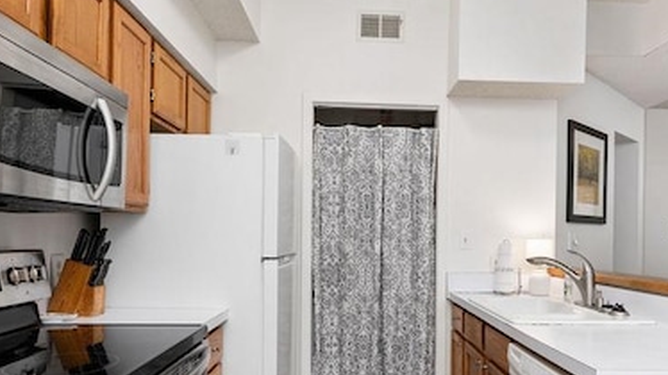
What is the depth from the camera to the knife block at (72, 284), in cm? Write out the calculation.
Opposite edges: (48, 303), (105, 303)
Physical span across the view ≈ 20.9 cm
Span in pixels = 105 - 48 = 57 px
Focal length ≈ 600 px
Depth = focal length * physical span / span in pixels = 600 * 20.9 / 57 = 220.0 cm
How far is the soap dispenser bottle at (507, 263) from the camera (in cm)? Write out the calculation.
Opposite edges: (506, 238), (506, 294)
Physical span across the view ≈ 30.9 cm
Span in pixels = 294 - 238 = 56 px
Depth = focal length * physical span / span in pixels = 600 * 30.9 / 56 = 331.1 cm
